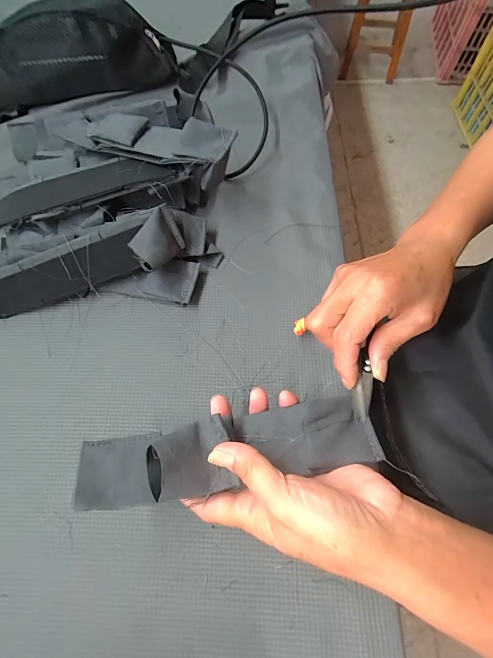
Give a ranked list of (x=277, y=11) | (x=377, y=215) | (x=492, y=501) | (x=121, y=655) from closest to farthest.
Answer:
(x=121, y=655)
(x=492, y=501)
(x=277, y=11)
(x=377, y=215)

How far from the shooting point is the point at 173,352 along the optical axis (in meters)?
0.313

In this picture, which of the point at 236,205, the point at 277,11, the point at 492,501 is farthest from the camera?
the point at 277,11

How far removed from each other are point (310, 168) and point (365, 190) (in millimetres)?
1210

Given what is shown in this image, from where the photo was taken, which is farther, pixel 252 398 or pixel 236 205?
pixel 236 205

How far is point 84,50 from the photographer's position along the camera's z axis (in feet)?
1.401

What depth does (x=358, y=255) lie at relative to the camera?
132.1 centimetres

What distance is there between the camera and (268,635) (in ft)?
0.764

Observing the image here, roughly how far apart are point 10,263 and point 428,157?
1.786 metres

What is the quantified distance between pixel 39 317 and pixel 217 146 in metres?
0.245

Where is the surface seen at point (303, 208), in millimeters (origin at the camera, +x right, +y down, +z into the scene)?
(67, -142, 377)

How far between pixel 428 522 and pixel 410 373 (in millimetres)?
156

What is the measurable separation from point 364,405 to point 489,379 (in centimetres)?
9.1

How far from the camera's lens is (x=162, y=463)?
7.43 inches

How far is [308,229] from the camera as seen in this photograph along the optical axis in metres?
0.363

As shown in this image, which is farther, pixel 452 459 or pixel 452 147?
pixel 452 147

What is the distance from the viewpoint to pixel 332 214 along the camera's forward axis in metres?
0.367

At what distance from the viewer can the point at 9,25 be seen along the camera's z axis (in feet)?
1.423

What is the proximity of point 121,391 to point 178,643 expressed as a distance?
0.184m

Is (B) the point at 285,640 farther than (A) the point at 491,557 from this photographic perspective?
Yes

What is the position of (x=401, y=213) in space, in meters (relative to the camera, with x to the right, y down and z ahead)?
(0.677, -0.509, 1.409)

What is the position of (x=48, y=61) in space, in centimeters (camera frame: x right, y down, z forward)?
(-27.6, -37.3, 43.6)

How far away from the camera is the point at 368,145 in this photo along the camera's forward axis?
4.980 feet
